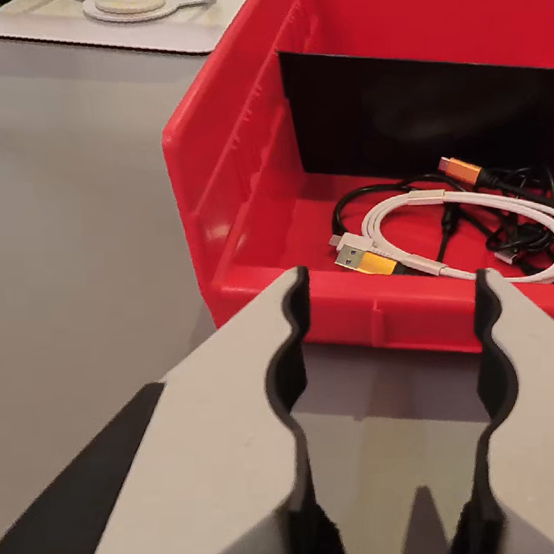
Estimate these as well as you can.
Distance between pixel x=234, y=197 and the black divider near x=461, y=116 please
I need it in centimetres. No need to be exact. ~15 centimetres.
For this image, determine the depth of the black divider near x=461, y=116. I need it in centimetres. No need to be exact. ~28 centimetres.
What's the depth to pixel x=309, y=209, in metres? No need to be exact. ~0.31 metres.
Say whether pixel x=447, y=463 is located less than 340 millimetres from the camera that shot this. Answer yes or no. Yes.
